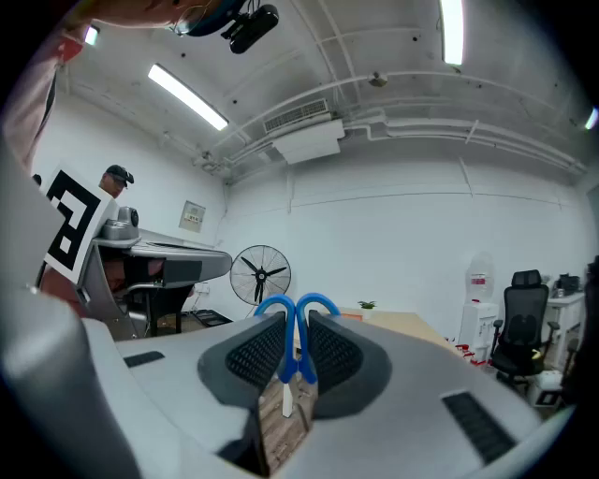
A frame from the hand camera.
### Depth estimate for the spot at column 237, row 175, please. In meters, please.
Roughly 2.777 m.

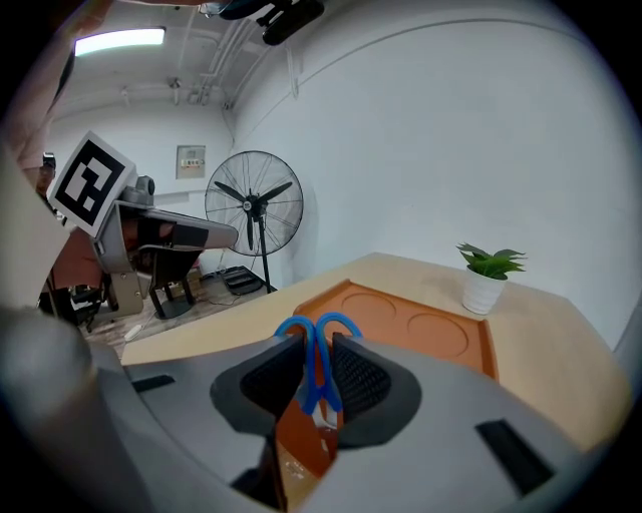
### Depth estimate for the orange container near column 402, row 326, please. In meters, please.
Roughly 0.180 m.

